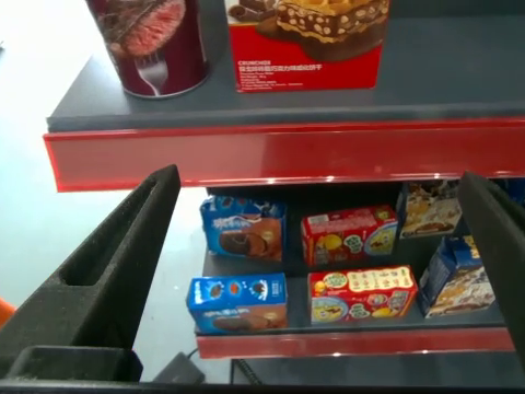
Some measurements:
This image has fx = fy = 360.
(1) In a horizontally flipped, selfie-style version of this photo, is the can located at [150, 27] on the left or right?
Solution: right
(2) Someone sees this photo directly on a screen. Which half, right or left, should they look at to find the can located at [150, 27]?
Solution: left
